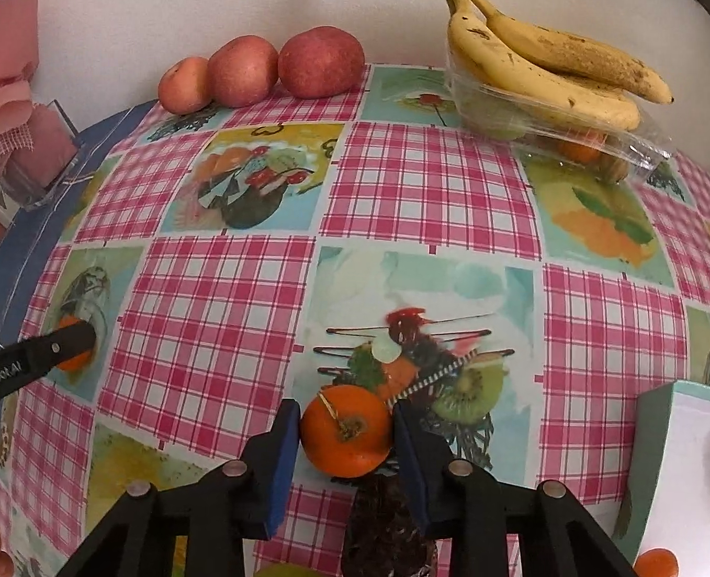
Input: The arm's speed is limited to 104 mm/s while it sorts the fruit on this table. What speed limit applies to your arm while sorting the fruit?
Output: 104 mm/s
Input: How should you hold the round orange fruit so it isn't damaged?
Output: Gently, without squeezing hard
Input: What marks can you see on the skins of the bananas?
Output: The yellow banana skins have small dark brown spots and speckles.
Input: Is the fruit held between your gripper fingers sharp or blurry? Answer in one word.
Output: Sharp
Input: I'd like to know how much farther the pink-checked tablecloth at [439, 186] is than the surface at [237, 376] from where the camera is.
Output: About 1.6 inches further away.
